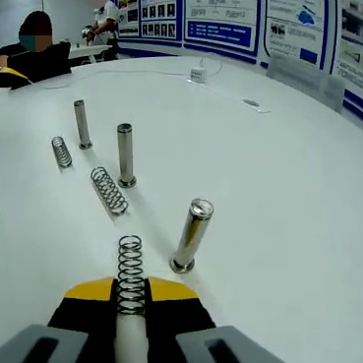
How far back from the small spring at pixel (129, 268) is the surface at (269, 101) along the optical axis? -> 37.5 cm.
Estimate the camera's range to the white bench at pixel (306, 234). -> 16.8 cm.
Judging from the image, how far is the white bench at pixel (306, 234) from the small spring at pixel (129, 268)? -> 16.1 cm.
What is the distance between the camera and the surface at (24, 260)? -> 11.0 cm.
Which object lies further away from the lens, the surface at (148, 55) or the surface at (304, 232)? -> The surface at (148, 55).
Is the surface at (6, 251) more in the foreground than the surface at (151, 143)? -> Yes.
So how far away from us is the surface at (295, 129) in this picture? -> 36.7 cm.
